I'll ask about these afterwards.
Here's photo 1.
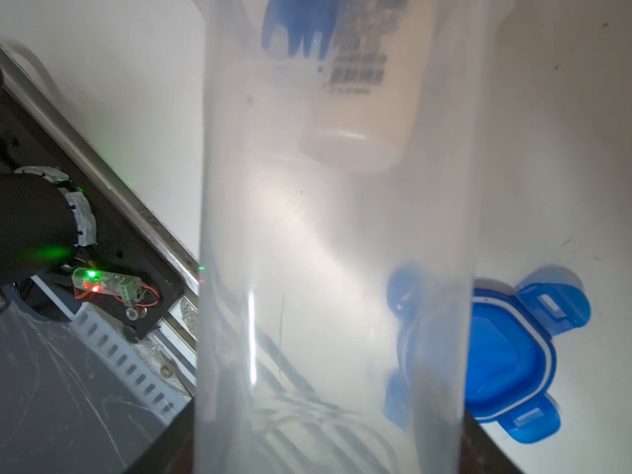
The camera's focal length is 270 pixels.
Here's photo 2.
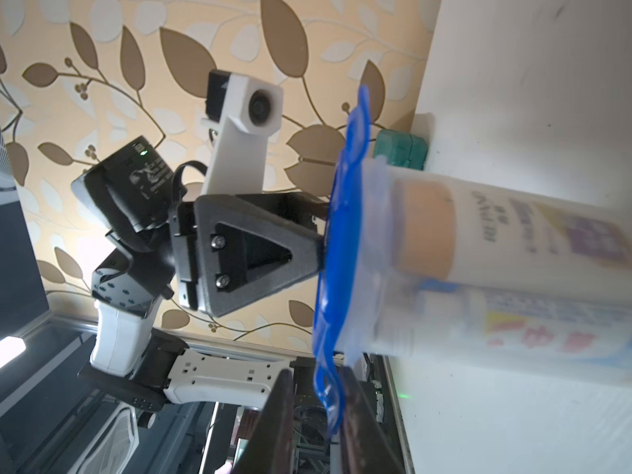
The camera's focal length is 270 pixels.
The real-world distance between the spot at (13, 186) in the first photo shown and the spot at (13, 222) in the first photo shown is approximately 23 mm.
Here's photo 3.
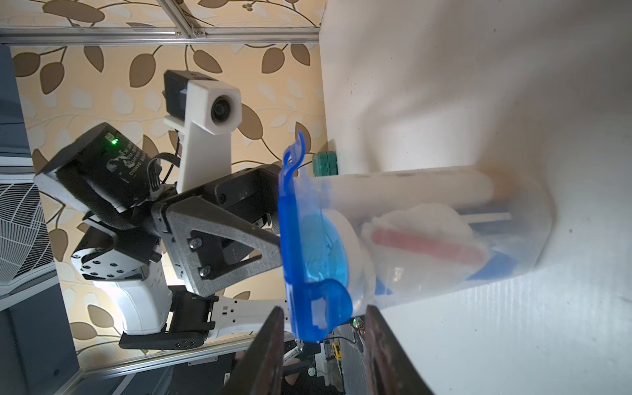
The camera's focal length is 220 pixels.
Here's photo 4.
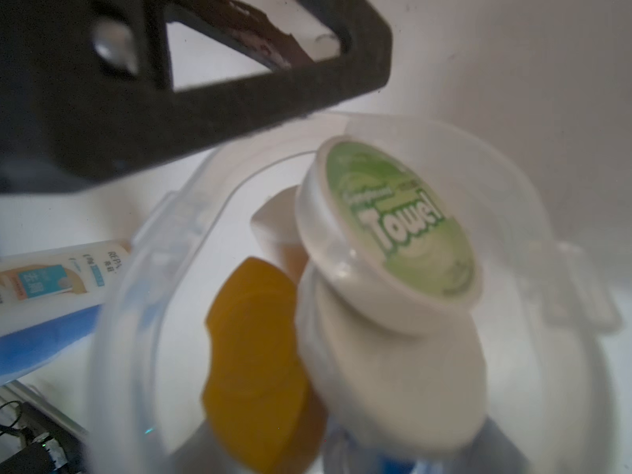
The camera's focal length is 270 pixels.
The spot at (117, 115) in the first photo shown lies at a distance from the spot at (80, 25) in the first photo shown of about 53 mm.
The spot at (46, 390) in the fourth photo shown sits 392 mm from the camera.
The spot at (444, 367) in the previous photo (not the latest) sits 232 mm from the camera.
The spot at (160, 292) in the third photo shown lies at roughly 345 mm from the camera.
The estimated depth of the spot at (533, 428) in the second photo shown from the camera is 166 mm.
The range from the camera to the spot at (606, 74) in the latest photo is 99 mm.
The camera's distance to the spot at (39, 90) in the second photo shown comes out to 569 mm.
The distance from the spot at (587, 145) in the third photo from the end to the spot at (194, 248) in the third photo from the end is 237 mm.
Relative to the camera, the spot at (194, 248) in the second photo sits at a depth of 169 mm.
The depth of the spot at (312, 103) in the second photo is 541 mm.
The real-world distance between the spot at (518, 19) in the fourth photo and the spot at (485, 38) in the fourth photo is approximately 15 mm.
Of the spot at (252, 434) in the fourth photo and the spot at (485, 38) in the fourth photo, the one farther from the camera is the spot at (485, 38) in the fourth photo.
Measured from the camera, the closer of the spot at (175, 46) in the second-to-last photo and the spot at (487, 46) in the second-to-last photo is the spot at (487, 46) in the second-to-last photo.
